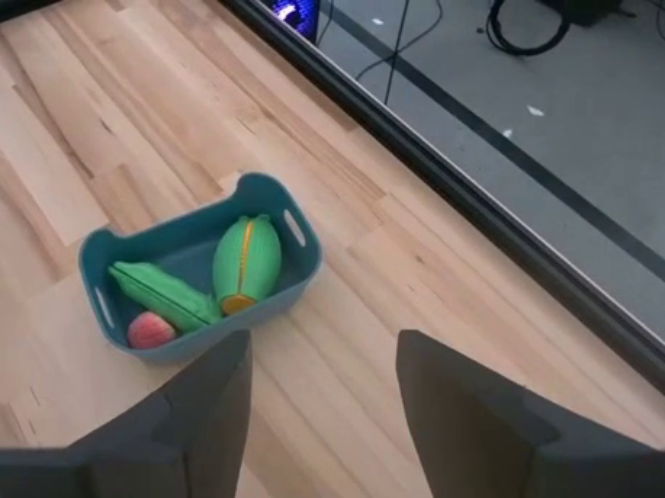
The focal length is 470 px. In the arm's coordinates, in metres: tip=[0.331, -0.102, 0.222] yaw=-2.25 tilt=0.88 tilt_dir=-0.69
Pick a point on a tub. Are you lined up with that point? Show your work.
Tub: pixel (201, 269)
Where the gripper would land if it went straight down: (296, 468)
Error right in the image: about -0.077 m
Error up in the image: about 0.148 m
Image right, in the arm's axes = (cos(yaw), sin(yaw)) = (cos(-2.25), sin(-2.25)) = (-0.628, -0.778)
Image up, in the arm's axes = (-sin(yaw), cos(yaw)) = (0.778, -0.628)
Move = error right * image right + error up * image up = -0.077 * (-0.628, -0.778) + 0.148 * (0.778, -0.628) = (0.163, -0.033) m
New position = tip + move = (0.331, -0.102) + (0.163, -0.033) = (0.494, -0.135) m
Distance to move = sqrt(0.163^2 + (-0.033)^2) = 0.166 m
Lined up (within 0.02 m)? 0.166 >= 0.02, so no
